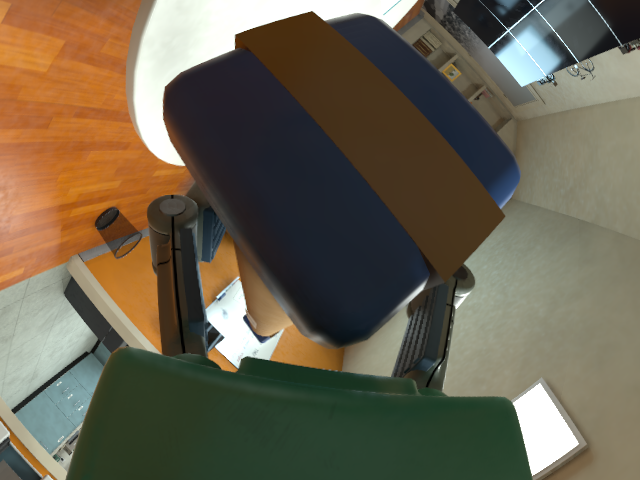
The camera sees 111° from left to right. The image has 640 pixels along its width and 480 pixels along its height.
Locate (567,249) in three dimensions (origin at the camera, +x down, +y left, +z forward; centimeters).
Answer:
(8.3, -216.3, 231.6)

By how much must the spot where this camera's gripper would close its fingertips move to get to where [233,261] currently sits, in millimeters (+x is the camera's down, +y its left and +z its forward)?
(272, 1039, 3738)

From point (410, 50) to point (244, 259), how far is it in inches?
3.17

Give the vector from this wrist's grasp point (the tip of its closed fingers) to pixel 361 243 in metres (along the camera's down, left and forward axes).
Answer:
(0.014, -0.008, -0.070)

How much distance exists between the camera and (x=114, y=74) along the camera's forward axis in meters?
1.070

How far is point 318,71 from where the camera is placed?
67mm

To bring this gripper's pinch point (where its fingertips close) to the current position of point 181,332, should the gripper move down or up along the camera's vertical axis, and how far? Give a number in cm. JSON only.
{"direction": "down", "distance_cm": 3.3}

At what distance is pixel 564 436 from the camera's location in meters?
1.150

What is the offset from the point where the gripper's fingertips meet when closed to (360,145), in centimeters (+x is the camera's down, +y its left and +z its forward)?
(-0.5, -0.9, -6.4)

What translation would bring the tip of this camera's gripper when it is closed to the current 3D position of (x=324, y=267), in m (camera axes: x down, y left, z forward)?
(0.018, -0.002, -0.073)

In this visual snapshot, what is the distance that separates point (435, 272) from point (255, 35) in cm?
6.7

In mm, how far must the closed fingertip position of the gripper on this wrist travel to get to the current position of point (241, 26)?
404

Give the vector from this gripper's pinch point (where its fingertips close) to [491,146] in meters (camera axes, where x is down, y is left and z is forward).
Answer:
(-0.010, -0.043, -0.055)

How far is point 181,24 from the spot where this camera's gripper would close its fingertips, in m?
0.328

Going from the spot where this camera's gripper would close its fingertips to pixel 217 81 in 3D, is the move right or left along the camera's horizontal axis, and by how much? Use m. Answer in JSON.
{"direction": "left", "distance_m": 0.021}

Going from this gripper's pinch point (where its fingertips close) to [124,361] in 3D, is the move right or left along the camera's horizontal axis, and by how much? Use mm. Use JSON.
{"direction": "left", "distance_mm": 26}

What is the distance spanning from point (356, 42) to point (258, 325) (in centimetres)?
31.9

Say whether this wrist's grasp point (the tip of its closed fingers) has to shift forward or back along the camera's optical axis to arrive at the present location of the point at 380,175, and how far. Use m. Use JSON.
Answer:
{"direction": "back", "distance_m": 0.065}

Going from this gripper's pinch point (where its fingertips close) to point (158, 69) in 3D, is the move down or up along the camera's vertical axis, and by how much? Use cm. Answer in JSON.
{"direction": "up", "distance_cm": 19.7}

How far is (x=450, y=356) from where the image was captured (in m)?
2.604
